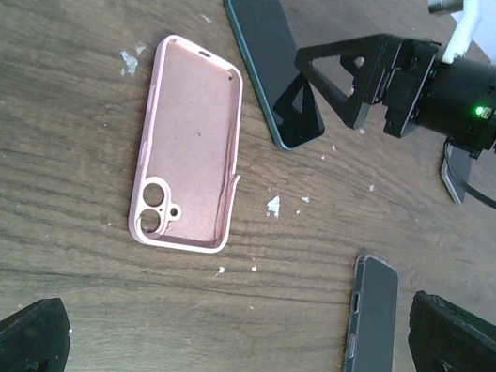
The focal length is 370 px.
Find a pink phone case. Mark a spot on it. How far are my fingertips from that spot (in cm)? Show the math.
Where the fingertips would meet: pixel (238, 318), depth: about 9.5 cm
Pink phone case: pixel (189, 147), depth: about 27.1 cm
Forward = object depth - fingertip depth = 27.1 - 9.5 = 17.6 cm
Right of the fingertips: about -3.5 cm
Down from the fingertips: about -6.2 cm
Total distance = sqrt(forward^2 + right^2 + down^2) = sqrt(17.6^2 + (-3.5)^2 + (-6.2)^2) = 19.0 cm
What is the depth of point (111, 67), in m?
0.245
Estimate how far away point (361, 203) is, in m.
0.407
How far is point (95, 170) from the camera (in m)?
0.229
